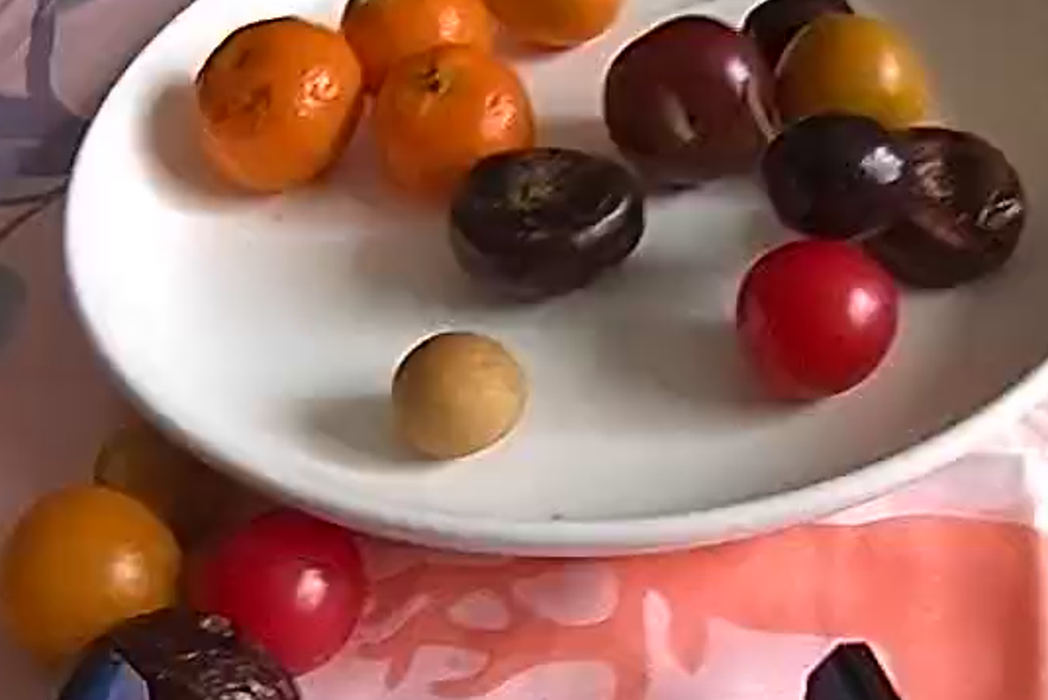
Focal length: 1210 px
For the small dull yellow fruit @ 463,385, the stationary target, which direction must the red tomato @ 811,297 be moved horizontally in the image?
Left
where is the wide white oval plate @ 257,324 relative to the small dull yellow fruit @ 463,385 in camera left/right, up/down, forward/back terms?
Left by 4.8 centimetres / up by 1.3 centimetres / forward by 4.7 centimetres
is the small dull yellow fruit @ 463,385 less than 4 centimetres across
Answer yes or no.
Yes
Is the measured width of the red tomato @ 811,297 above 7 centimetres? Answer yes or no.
No
